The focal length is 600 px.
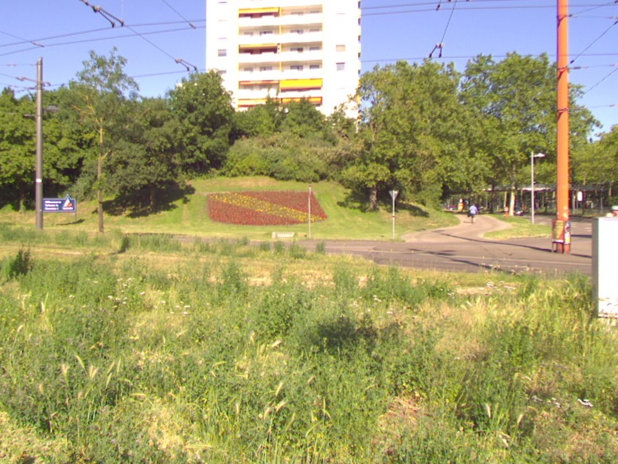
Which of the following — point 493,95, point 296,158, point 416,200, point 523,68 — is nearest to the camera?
point 296,158

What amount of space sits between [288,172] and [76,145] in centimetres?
1990

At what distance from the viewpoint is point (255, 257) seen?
18047 millimetres

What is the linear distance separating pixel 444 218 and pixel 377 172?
577 inches

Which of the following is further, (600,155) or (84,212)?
(600,155)

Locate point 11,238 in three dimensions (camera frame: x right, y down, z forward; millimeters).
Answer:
(-11359, 280, 21967)

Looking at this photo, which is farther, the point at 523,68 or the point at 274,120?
the point at 523,68

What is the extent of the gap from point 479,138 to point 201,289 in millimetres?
66112

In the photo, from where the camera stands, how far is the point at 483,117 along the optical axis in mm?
76133

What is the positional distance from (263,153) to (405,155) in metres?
13.6

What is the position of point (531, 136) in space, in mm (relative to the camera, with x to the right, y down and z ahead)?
(24927, -10582, 70757)

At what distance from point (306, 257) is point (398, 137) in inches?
1224

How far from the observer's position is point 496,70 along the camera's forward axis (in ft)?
244

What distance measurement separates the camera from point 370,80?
152 feet

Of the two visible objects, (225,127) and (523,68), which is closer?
(225,127)

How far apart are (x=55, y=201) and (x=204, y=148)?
1337cm

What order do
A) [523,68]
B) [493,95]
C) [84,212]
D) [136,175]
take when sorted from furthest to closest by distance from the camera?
1. [493,95]
2. [523,68]
3. [84,212]
4. [136,175]

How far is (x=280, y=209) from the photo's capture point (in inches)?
1844

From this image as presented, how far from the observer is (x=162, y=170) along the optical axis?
42925 mm

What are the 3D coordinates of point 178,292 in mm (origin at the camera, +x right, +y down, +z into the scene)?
(-1921, 873, 8767)

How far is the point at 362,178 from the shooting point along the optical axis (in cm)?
4494

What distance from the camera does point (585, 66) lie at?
2447 cm

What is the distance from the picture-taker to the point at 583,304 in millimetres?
7547
